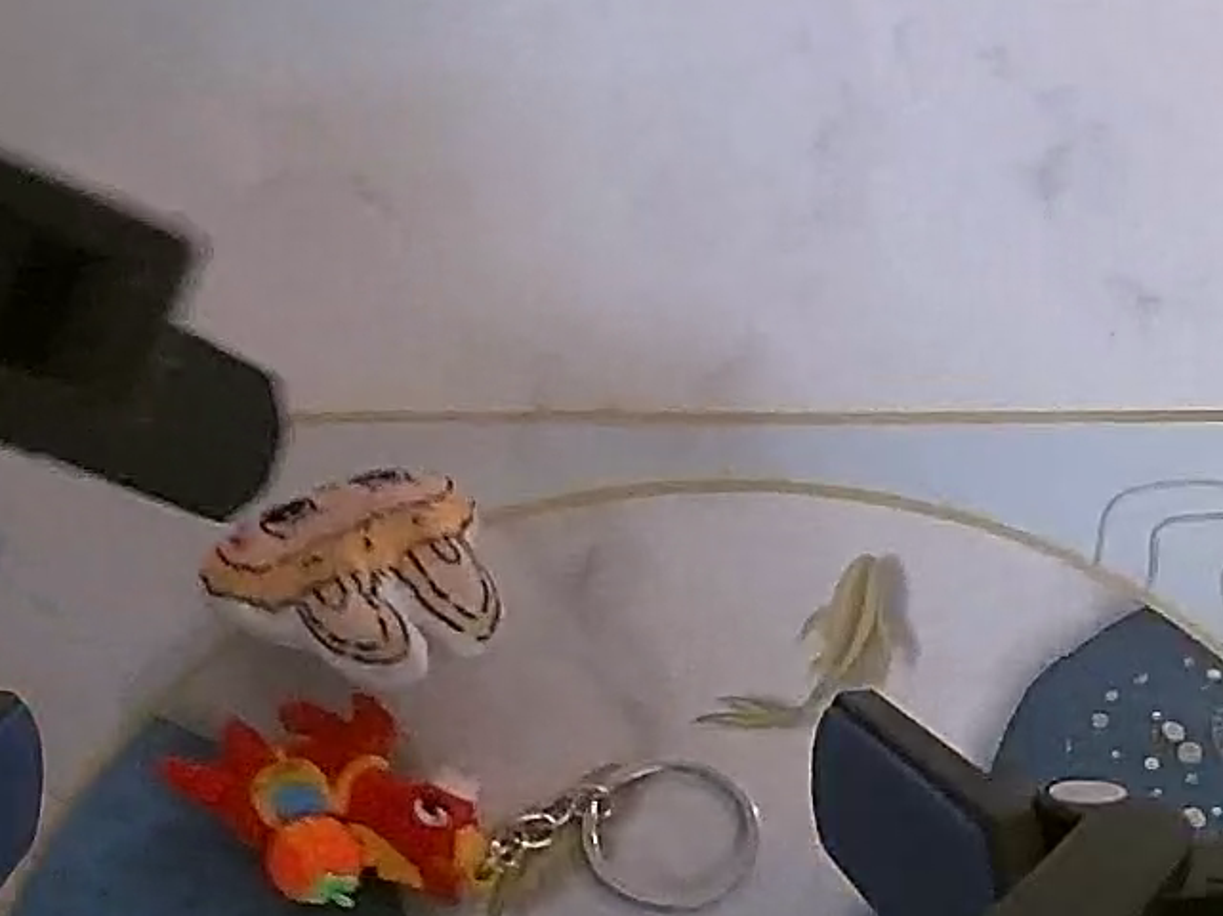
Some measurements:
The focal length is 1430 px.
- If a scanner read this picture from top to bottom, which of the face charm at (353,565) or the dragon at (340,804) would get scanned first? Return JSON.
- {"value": "the face charm"}
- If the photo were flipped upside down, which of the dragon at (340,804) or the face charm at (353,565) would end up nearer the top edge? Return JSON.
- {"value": "the dragon"}
